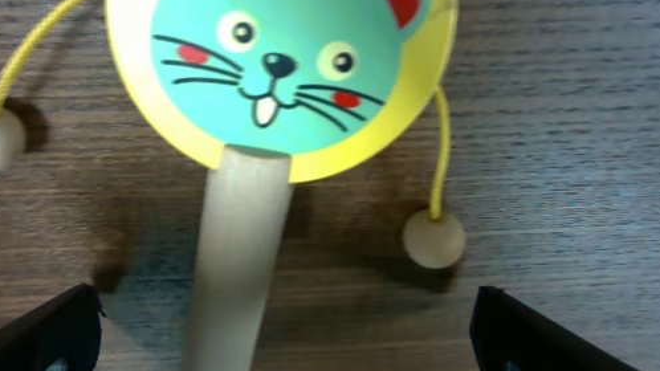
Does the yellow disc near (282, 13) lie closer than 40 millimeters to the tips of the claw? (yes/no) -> no
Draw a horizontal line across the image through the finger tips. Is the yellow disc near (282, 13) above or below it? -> above
